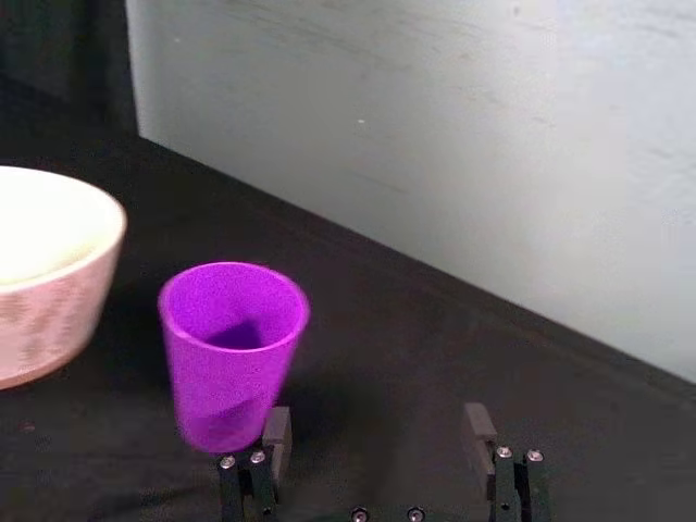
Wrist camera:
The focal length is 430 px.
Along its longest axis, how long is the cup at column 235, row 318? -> I make the cup at column 235, row 318 about 97 mm.
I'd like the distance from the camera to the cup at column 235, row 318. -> Looks like 233 mm.
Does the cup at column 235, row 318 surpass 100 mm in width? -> nope
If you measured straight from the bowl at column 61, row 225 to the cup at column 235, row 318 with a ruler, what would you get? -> It comes to 139 mm.
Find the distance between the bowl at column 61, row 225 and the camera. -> Roughly 271 mm.
